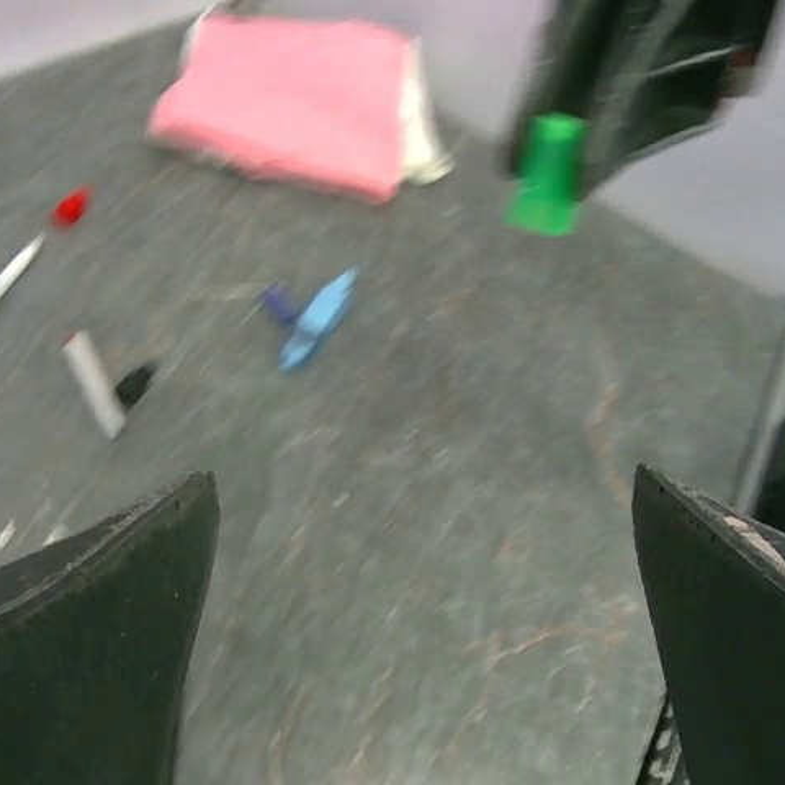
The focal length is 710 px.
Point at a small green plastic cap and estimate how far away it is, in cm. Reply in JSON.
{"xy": [545, 208], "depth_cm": 19.9}
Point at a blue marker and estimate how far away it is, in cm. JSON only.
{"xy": [322, 314], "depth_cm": 51.6}
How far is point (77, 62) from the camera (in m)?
0.66
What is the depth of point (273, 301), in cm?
52.2
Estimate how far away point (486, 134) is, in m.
0.77
